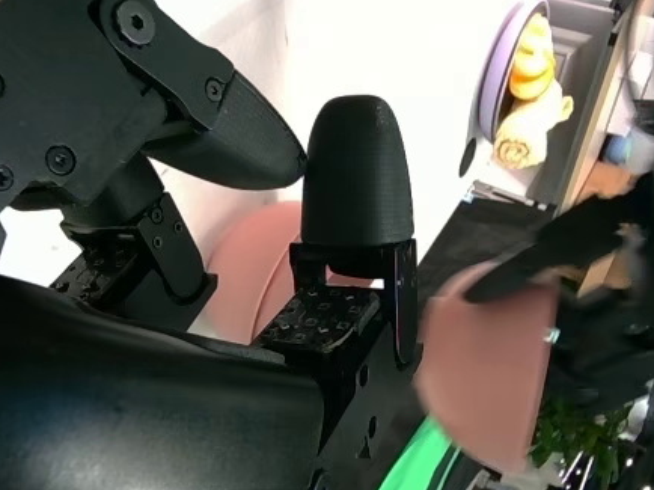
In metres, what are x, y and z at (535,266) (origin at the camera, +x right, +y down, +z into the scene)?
(0.105, 0.011, 0.297)

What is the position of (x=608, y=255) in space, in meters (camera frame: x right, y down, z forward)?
(0.137, 0.005, 0.287)

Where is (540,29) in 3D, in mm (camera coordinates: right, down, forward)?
(264, -267, 727)

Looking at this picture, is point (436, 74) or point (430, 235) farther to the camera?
point (430, 235)

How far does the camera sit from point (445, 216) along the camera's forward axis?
2.654 feet

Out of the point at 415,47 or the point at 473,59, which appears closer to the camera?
the point at 415,47

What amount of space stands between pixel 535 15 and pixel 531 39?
0.118 ft

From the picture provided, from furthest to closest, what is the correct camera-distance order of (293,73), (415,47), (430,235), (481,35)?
1. (430,235)
2. (481,35)
3. (415,47)
4. (293,73)

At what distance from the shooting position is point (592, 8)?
5.519 ft

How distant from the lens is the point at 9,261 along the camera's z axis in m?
0.245

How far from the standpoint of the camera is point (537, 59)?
0.725 metres

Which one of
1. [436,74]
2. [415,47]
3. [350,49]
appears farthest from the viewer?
[436,74]

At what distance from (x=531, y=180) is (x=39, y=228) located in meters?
1.491

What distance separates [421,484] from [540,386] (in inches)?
29.10

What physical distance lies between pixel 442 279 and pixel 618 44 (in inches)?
40.91

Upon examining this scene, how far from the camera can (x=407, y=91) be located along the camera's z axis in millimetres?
554

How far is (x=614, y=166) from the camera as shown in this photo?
6.520ft

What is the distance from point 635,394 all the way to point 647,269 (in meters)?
0.069

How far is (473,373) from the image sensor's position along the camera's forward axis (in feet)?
1.021

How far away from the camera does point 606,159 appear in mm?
2003

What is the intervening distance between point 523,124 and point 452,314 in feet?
1.604

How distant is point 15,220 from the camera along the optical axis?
0.240 meters
